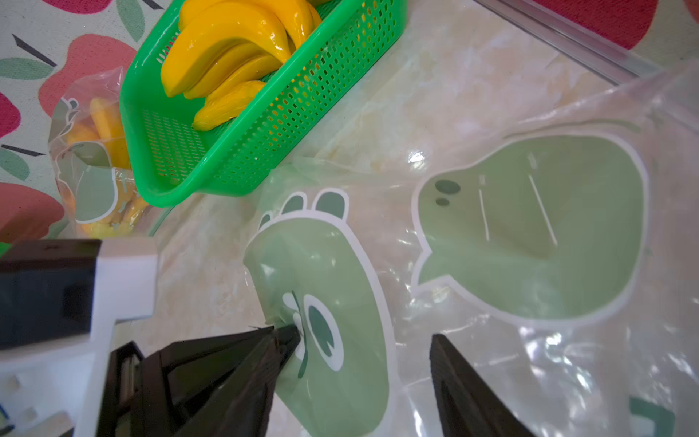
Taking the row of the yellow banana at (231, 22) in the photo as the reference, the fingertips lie below it.
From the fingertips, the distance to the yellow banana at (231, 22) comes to 32.7 cm.
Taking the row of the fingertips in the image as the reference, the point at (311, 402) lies below it.
